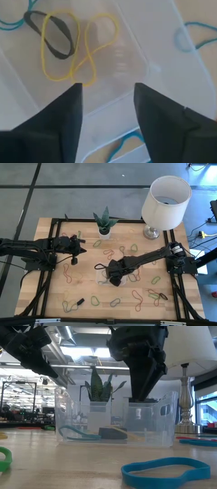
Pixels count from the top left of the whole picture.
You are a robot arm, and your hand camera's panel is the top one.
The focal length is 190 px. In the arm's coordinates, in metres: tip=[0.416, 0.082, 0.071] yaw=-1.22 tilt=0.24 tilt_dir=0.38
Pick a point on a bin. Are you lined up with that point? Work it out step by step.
Bin: pixel (146, 25)
Where the gripper would land: (98, 70)
Offset right in the picture ≈ 0.045 m
Offset up in the picture ≈ 0.043 m
Picture right, in the arm's axes = (cos(yaw), sin(yaw)) = (cos(-1.22), sin(-1.22)) = (0.344, -0.939)
Picture up, in the arm's axes = (-sin(yaw), cos(yaw)) = (0.939, 0.344)
Move = offset right * picture right + offset up * picture up = 0.045 * (0.344, -0.939) + 0.043 * (0.939, 0.344) = (0.056, -0.027) m
Goal = tip + move = (0.416, 0.082) + (0.056, -0.027) = (0.472, 0.055) m
Distance to move = sqrt(0.056^2 + (-0.027)^2) = 0.062 m
Lined up (within 0.02 m)? 0.062 >= 0.02, so no
